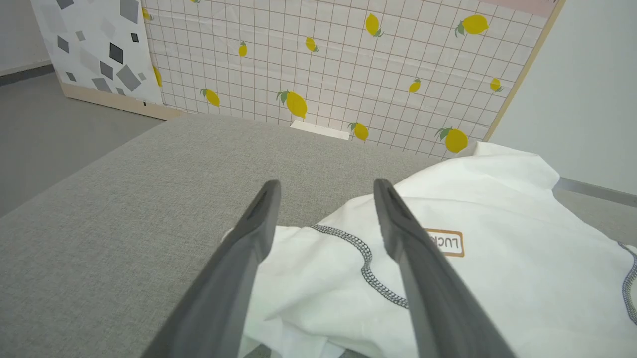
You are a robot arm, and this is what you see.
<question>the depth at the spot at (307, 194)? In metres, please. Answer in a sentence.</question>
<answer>The depth of the spot at (307, 194) is 0.275 metres.</answer>
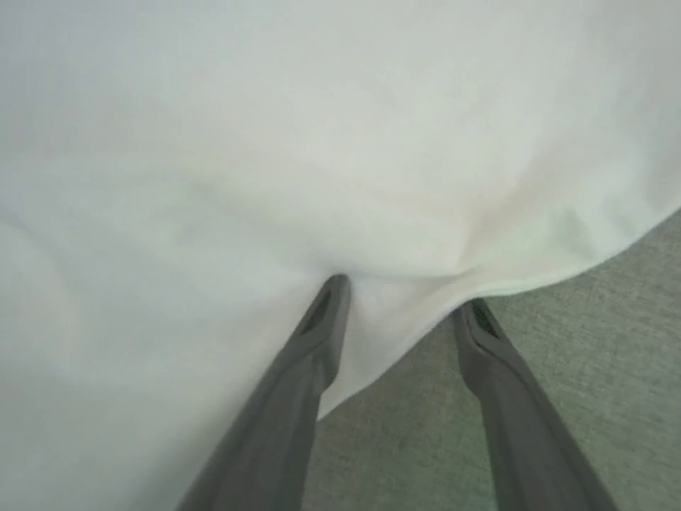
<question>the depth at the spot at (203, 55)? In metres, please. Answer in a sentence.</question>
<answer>The depth of the spot at (203, 55) is 0.127 metres.</answer>
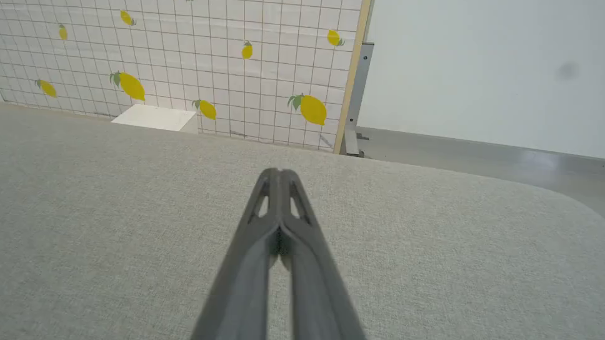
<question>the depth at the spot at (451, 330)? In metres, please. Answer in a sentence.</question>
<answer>The depth of the spot at (451, 330) is 0.251 metres.</answer>
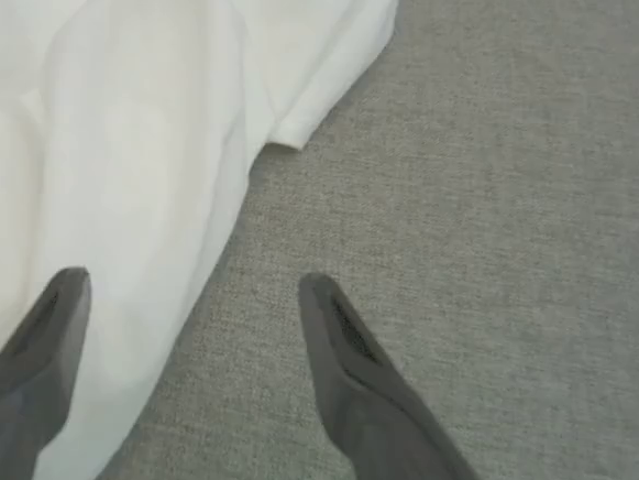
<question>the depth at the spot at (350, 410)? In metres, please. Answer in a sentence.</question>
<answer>The depth of the spot at (350, 410) is 0.085 metres.</answer>
